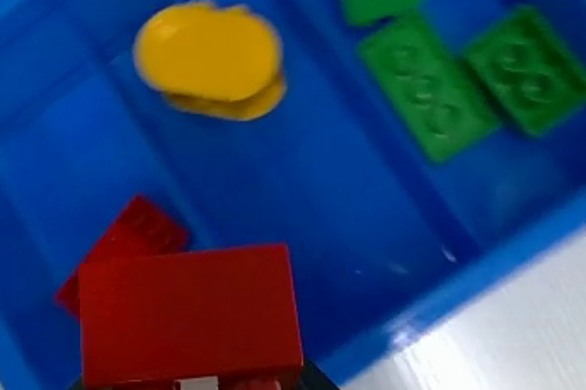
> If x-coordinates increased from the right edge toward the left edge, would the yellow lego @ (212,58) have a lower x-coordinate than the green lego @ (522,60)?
no
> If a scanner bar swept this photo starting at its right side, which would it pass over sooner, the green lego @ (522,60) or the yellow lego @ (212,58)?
the green lego
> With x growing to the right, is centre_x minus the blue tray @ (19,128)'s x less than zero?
no
